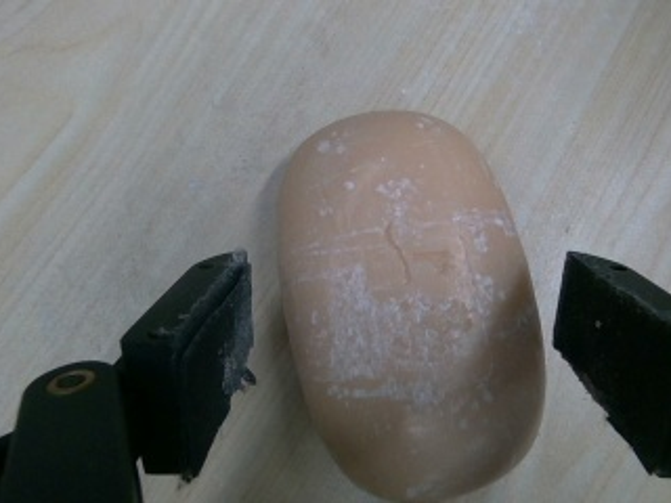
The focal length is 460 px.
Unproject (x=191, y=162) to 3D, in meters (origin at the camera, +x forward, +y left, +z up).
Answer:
(0.129, 0.040, 0.025)

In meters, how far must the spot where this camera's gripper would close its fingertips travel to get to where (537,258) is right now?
0.043

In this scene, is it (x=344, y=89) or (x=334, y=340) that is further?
(x=344, y=89)

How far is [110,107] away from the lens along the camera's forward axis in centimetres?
13.1

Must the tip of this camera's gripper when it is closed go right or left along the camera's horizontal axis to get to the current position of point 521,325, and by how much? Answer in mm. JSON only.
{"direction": "right", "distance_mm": 24}

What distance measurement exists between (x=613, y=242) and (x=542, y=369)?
0.053m

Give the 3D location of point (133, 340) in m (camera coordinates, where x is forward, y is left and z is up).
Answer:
(0.066, 0.028, -0.013)

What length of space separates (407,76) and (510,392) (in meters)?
0.094

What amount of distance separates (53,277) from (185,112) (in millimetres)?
56

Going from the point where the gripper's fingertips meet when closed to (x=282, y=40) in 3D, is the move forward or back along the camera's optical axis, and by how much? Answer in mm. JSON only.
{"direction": "forward", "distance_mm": 24}

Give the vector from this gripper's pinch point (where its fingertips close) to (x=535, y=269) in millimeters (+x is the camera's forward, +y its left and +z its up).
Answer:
(13, -40, 2)

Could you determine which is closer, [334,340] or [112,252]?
[334,340]

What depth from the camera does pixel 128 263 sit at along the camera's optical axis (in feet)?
0.406

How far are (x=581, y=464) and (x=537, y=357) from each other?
1.72 inches

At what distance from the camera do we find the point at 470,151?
11.0 cm

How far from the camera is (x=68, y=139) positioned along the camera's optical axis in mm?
130

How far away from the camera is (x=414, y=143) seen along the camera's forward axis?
106 mm

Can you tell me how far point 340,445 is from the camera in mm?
98

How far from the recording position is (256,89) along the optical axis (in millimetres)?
134

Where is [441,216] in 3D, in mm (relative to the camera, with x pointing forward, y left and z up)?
(101, -24, 8)

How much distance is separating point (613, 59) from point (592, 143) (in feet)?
0.100

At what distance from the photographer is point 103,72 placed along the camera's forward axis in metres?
0.133

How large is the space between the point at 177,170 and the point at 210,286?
0.197 feet

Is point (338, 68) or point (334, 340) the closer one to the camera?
point (334, 340)

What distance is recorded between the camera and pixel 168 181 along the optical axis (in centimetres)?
12.8
